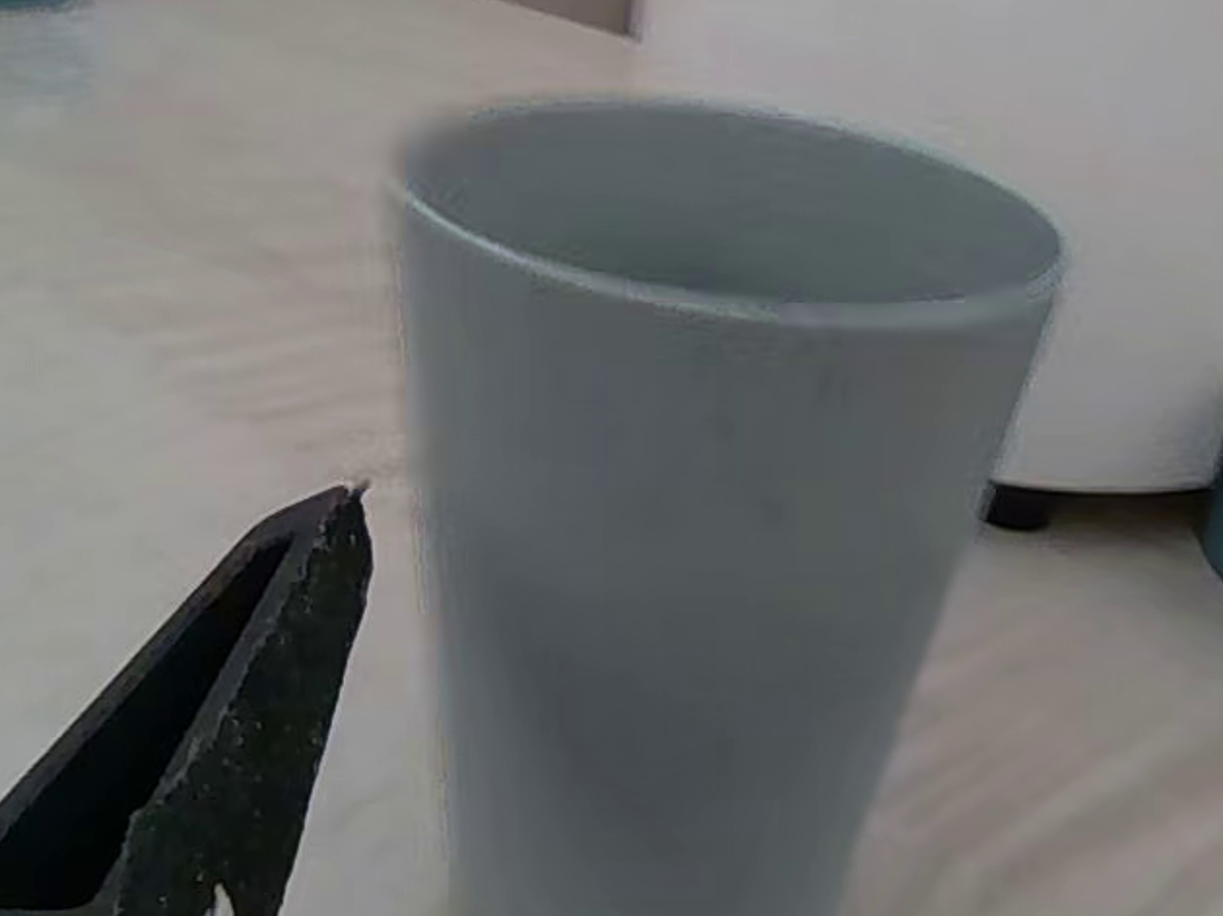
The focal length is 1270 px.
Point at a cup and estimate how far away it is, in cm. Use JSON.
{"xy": [699, 550], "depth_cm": 13.2}
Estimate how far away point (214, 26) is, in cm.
67.6
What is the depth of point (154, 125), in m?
0.520
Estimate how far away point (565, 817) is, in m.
0.160
